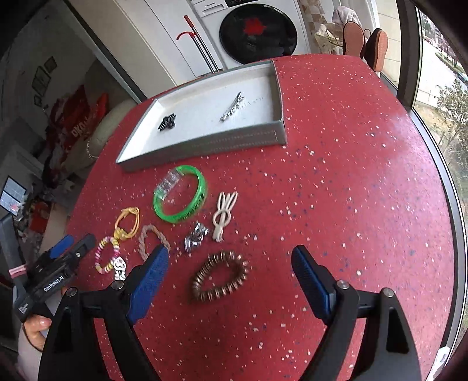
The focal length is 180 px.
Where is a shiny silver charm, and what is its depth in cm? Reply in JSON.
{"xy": [196, 236], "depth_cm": 18.0}
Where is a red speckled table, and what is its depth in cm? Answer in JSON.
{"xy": [351, 146], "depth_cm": 16.4}
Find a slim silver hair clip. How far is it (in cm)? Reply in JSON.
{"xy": [232, 108], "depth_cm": 25.8}
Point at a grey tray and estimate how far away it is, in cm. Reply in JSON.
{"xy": [205, 144], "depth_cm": 21.7}
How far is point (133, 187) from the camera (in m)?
0.279
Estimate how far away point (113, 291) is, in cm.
6.4
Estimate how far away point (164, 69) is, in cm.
82.5
